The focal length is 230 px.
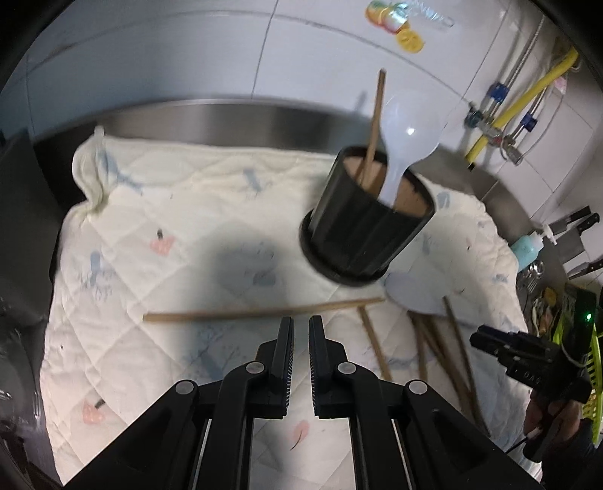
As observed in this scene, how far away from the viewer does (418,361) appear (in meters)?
0.214

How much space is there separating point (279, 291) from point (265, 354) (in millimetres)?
128

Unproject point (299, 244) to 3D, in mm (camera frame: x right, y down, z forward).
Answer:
(-3, -20, 257)

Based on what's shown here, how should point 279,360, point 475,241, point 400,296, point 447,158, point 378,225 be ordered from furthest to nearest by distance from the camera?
point 475,241, point 447,158, point 400,296, point 378,225, point 279,360

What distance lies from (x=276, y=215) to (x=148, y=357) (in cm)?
20.6

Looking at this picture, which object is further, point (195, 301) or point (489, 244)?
point (489, 244)

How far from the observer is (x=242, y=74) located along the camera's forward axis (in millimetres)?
192

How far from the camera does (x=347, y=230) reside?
19.4 cm

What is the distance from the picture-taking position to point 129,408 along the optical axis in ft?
0.394

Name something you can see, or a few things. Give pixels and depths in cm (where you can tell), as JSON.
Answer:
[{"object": "green basket", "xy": [592, 339]}, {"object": "white plastic spoon", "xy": [410, 124], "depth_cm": 19.4}, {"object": "white rice paddle", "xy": [414, 297], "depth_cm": 26.3}, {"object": "black ribbed utensil holder", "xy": [361, 225], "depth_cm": 18.4}, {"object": "blue bottle", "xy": [528, 248]}, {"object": "lone chopstick", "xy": [263, 310], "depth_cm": 20.4}]

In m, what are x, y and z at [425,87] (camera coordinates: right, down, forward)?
(0.185, -0.263, 0.239)

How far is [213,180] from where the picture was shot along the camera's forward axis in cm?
26.4

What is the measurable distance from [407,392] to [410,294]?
0.732 ft

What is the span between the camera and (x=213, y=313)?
0.622 feet

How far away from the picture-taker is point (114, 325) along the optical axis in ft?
0.497

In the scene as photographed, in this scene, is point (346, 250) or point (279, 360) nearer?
point (279, 360)

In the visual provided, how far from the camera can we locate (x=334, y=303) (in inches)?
9.01

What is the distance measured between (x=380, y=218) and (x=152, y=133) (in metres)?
0.256
